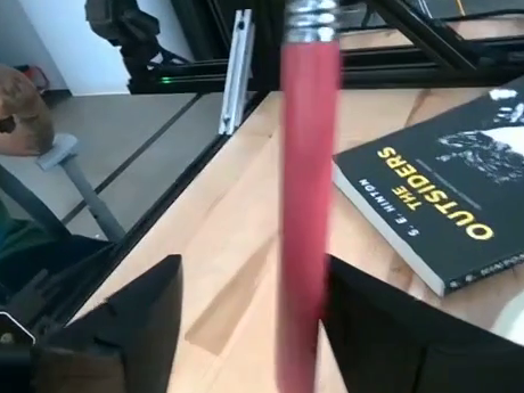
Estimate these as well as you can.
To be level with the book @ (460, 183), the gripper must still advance 15.4 cm.
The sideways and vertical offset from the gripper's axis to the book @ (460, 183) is 16.0 cm to the right and 2.1 cm down.
